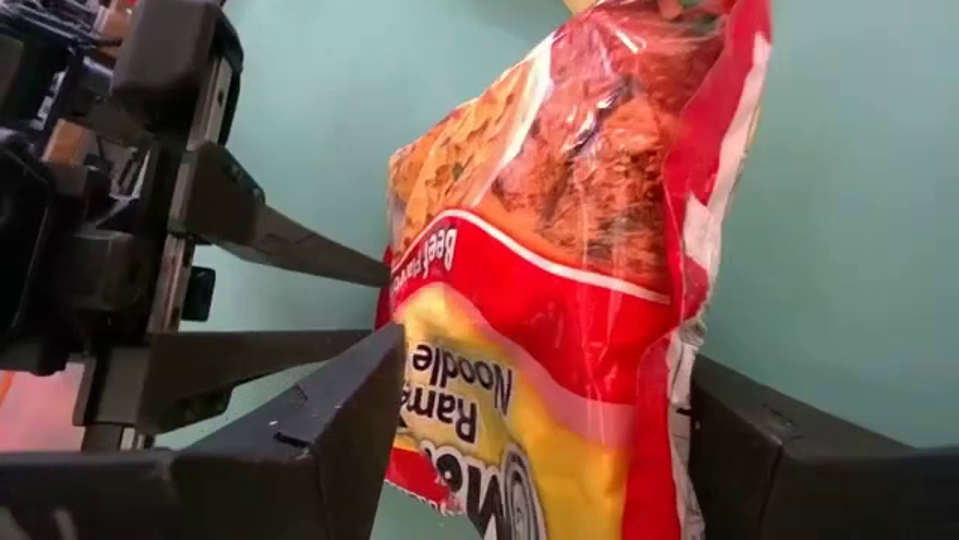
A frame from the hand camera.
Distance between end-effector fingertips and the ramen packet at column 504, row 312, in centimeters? Approximately 1.8 centimeters.
